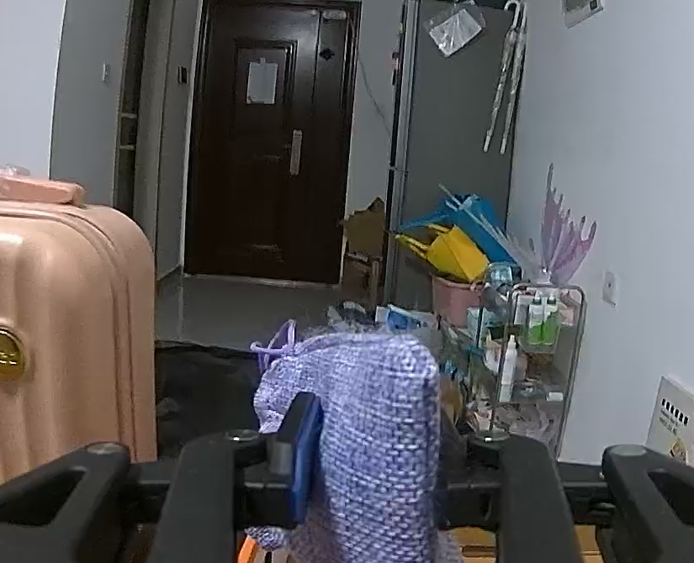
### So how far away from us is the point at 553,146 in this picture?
228 cm

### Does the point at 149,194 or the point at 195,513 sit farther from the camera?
the point at 149,194

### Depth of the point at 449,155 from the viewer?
286 cm

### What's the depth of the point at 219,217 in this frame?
468 cm

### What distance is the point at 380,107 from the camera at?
452 cm

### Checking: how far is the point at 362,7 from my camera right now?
434 cm

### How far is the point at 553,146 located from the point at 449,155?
67 cm

